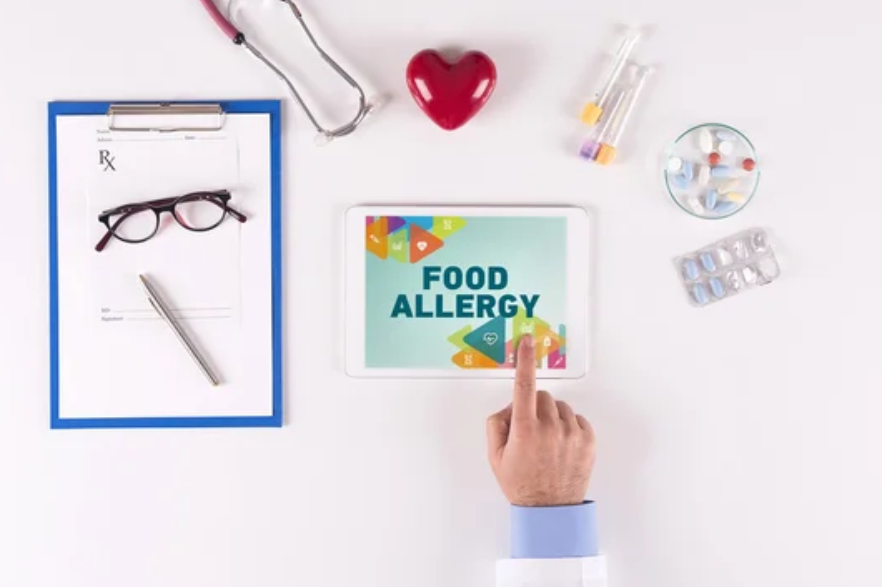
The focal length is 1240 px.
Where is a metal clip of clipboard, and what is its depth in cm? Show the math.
Location: (165, 113)
Edges: (109, 118), (225, 117)
Span in pixels = sqrt((225 - 109)^2 + (118 - 117)^2) = 116 px
Physical span: about 11.3 cm
Distance from the camera = focal length * physical span / span in pixels = 1240 * 11.3 / 116 = 120.8 cm
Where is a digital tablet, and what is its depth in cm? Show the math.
Location: (465, 290)
Edges: (346, 293), (588, 286)
Span in pixels = sqrt((588 - 346)^2 + (293 - 286)^2) = 242 px
Physical span: about 23.8 cm
Distance from the camera = focal length * physical span / span in pixels = 1240 * 23.8 / 242 = 122.0 cm
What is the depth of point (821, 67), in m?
1.222
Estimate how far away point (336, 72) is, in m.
1.208
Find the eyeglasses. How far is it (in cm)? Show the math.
Location: (180, 208)
Edges: (105, 228), (243, 215)
Span in pixels = sqrt((243 - 105)^2 + (228 - 215)^2) = 139 px
Physical span: about 13.6 cm
Distance from the camera = focal length * physical span / span in pixels = 1240 * 13.6 / 139 = 121.3 cm
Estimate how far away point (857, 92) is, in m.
1.227
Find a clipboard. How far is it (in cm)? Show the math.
Location: (228, 258)
Edges: (165, 105), (165, 428)
Span in pixels = 428 - 105 = 323 px
Physical span: about 31.7 cm
Distance from the camera = focal length * physical span / span in pixels = 1240 * 31.7 / 323 = 121.7 cm
